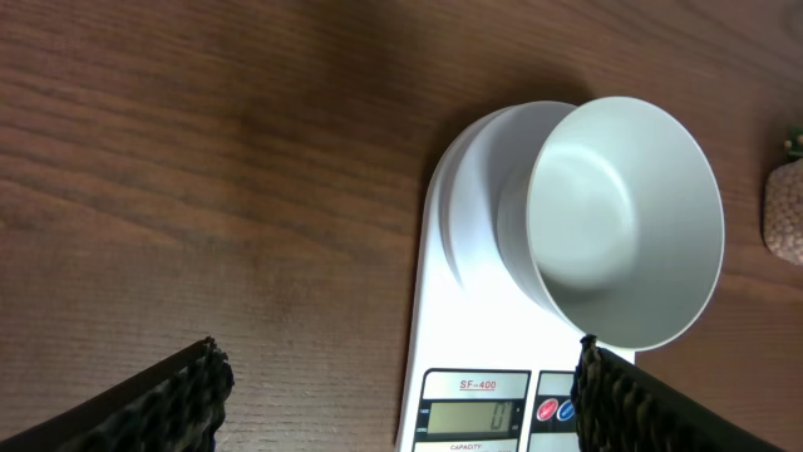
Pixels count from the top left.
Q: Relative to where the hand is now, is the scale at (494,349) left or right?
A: My answer: right.
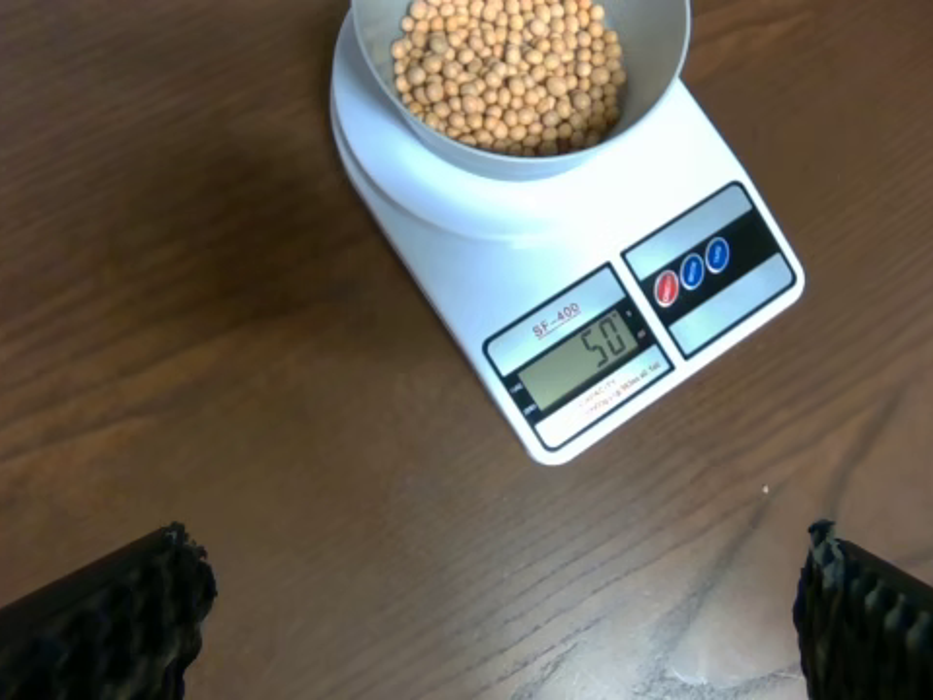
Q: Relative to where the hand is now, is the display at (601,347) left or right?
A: My answer: right.
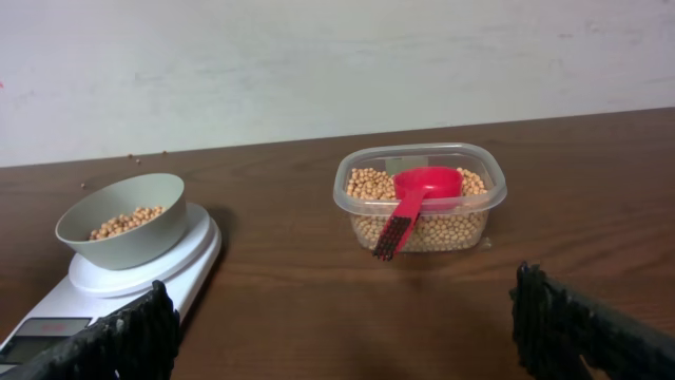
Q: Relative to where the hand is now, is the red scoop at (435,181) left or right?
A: My answer: right.
